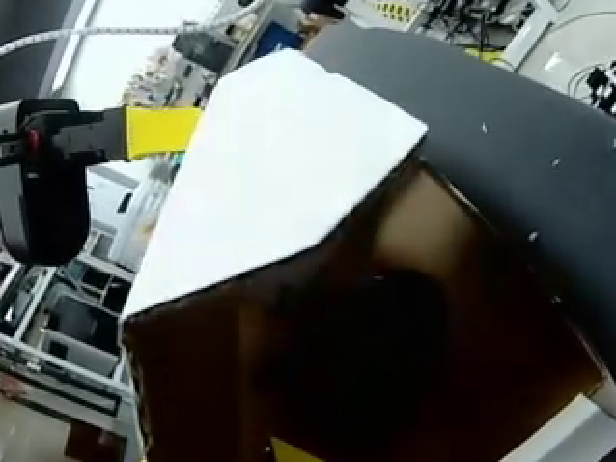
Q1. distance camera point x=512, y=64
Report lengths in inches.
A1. 51.3

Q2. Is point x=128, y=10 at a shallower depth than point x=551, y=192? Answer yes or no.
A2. no

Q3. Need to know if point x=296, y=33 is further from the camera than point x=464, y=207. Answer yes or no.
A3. yes

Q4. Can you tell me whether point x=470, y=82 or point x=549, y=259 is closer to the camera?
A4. point x=549, y=259

